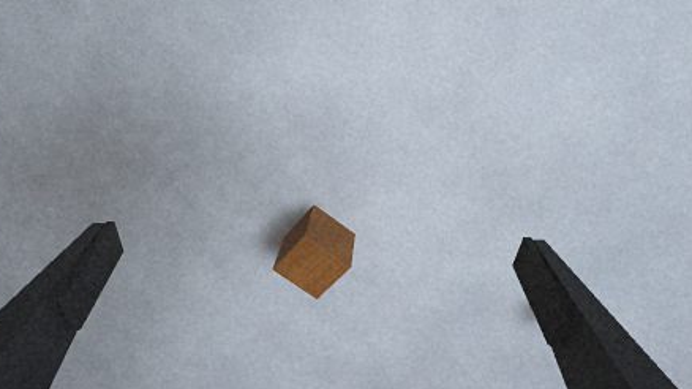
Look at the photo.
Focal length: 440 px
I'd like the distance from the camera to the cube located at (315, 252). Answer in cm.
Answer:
That's 25.6 cm.
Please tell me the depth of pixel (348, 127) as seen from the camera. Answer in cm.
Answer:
It's 25.2 cm away.
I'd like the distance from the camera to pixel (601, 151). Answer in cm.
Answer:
Its depth is about 24.6 cm.
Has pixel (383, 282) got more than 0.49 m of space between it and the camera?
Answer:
no
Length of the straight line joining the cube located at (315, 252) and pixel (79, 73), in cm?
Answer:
Looks like 17.4 cm.
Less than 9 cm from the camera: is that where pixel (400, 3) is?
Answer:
no
